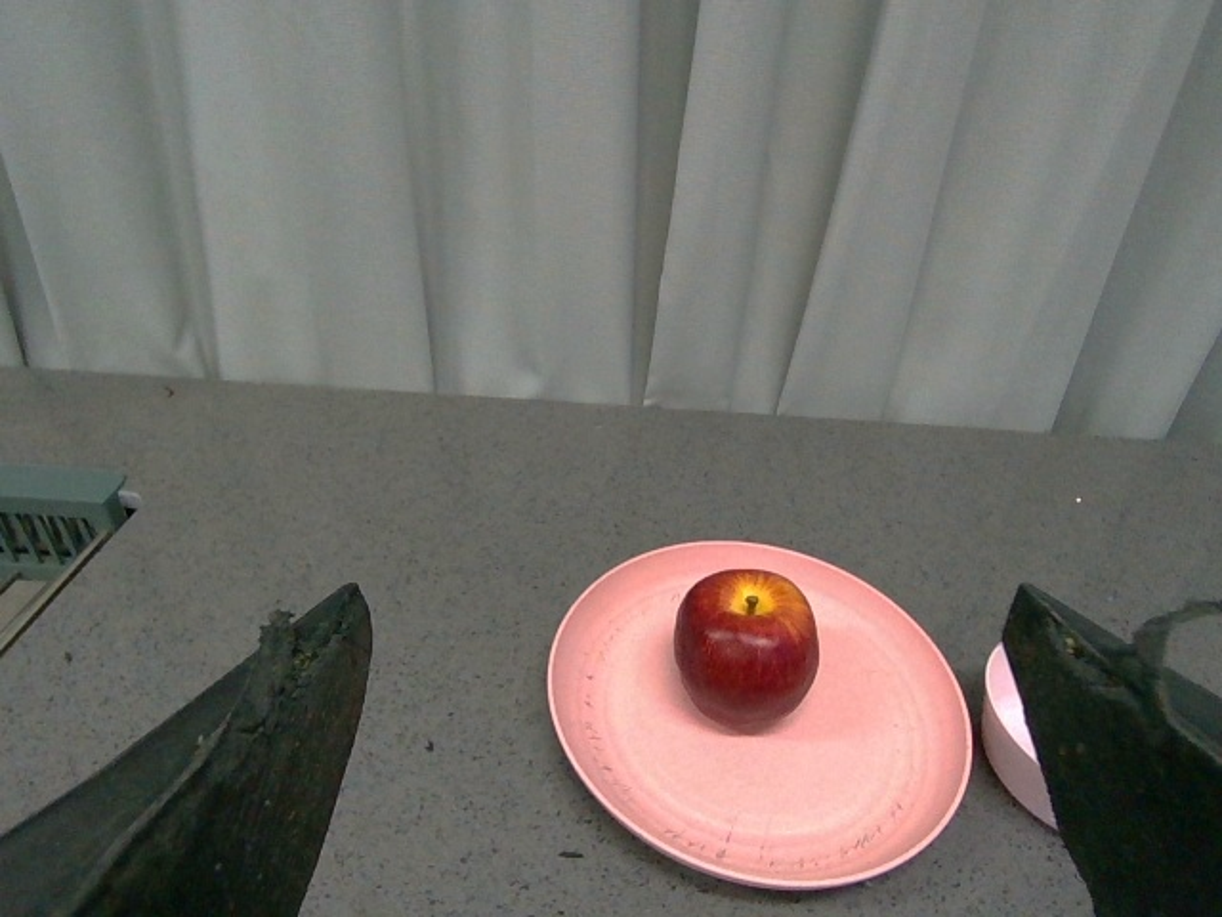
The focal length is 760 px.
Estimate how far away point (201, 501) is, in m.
0.573
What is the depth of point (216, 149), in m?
0.610
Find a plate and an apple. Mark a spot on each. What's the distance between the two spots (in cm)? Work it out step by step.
Plate: pixel (825, 801), depth ~ 38.4 cm
Apple: pixel (745, 621), depth ~ 38.7 cm
Gap in the image plane ~ 10.0 cm
Depth gap = 38.7 - 38.4 = 0.3 cm
Straight-line distance = sqrt(gap in the image plane**2 + depth gap**2) = sqrt(10.0**2 + 0.3**2) = 10.0 cm
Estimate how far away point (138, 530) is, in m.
0.544
